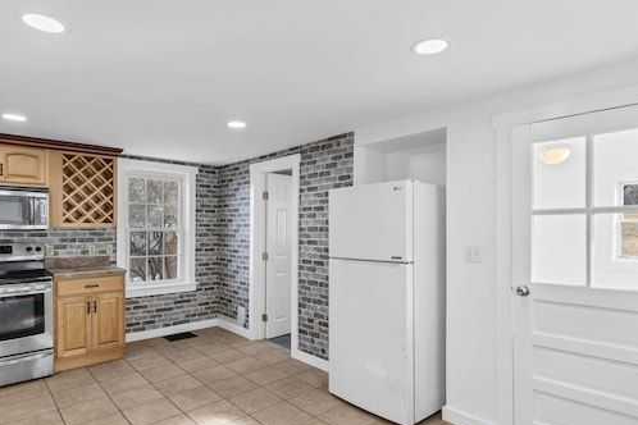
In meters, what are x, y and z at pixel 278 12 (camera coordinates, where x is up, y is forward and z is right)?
(0.79, 1.60, -0.16)

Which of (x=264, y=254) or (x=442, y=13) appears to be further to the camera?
(x=264, y=254)

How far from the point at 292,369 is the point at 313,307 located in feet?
2.01

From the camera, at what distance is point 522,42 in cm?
191

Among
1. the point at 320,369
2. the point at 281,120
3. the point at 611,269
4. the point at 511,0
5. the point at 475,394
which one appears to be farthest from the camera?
the point at 320,369

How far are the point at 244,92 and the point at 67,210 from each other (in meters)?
2.70

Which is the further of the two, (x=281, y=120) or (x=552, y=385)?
(x=281, y=120)

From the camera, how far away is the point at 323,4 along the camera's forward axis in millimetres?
1553

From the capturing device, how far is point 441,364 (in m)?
2.98

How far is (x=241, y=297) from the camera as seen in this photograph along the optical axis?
5.01 metres

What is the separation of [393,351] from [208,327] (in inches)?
129

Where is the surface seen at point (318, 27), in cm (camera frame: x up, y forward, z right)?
(79, 173, 0)

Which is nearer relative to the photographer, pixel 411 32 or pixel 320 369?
pixel 411 32

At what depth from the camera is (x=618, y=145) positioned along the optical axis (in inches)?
86.3

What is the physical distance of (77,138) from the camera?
385 cm

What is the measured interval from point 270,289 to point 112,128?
2520 millimetres

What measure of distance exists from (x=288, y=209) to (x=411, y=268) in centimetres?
258

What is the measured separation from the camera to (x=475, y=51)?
199 cm

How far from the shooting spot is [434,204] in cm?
295

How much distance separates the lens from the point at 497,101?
2.63 metres

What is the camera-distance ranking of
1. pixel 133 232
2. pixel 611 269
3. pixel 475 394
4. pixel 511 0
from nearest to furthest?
pixel 511 0
pixel 611 269
pixel 475 394
pixel 133 232

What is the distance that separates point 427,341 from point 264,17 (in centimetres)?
233

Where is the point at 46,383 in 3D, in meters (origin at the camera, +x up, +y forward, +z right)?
(-1.49, 3.38, -2.37)
